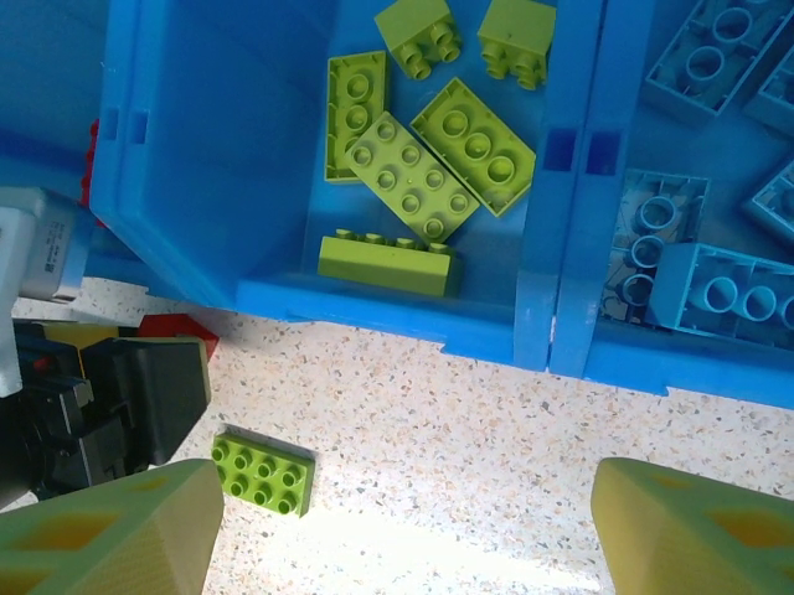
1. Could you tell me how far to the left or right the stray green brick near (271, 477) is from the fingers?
The lateral offset of the stray green brick near (271, 477) from the gripper fingertips is 0.074 m left.
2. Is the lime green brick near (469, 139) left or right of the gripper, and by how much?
The left/right displacement of the lime green brick near (469, 139) relative to the tool tip is 0.032 m right.
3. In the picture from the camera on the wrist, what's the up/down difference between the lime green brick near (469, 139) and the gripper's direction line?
In the gripper's frame, the lime green brick near (469, 139) sits relative to its pointing line, up or down, at 0.040 m up.
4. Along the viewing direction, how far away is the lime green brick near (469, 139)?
The lime green brick near (469, 139) appears at a camera distance of 0.232 m.
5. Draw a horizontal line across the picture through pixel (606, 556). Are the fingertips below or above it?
In the picture, the fingertips are above pixel (606, 556).
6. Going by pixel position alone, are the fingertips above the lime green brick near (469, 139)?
No.
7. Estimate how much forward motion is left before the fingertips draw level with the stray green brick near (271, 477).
Looking down the gripper's axis, the fingertips are behind the stray green brick near (271, 477) by 0.132 m.
